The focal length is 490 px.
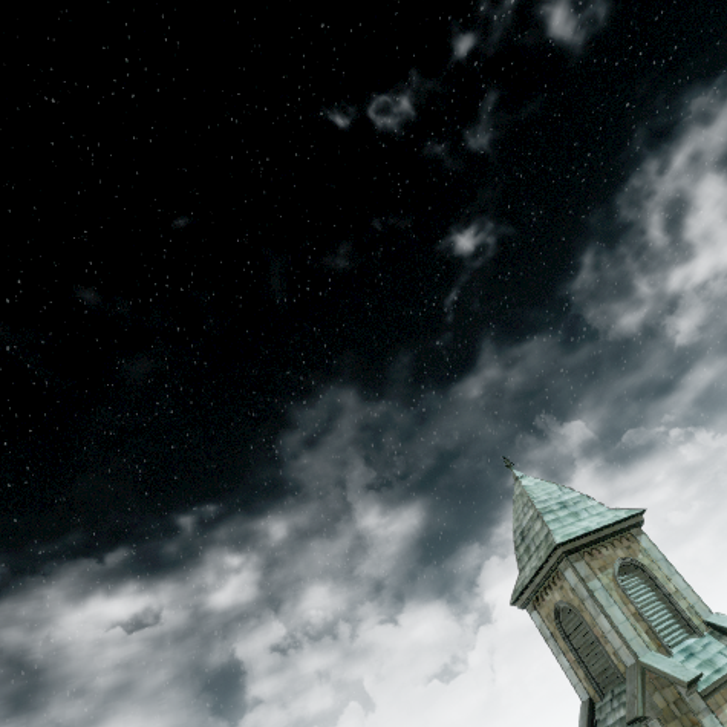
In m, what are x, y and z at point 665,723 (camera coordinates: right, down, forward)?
(10.73, 13.16, 15.74)

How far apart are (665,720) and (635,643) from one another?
8.15 feet

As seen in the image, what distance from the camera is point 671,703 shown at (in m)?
16.1

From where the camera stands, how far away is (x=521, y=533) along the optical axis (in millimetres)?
24382

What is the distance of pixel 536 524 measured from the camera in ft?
75.4

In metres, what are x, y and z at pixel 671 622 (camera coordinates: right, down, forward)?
(12.84, 11.28, 18.58)

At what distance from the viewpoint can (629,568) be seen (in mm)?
20307

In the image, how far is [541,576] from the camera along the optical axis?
851 inches

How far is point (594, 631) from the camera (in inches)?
757

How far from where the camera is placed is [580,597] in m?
19.7

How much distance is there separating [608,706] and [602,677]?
1.00 m

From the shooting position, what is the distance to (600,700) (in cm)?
1911

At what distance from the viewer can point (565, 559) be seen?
20.3m

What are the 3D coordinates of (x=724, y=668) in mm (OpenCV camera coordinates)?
(13512, 11834, 16436)

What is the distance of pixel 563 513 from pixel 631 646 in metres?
6.28

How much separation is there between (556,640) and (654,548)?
6.25 meters

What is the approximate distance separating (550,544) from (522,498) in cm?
387

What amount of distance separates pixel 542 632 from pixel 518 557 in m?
3.53
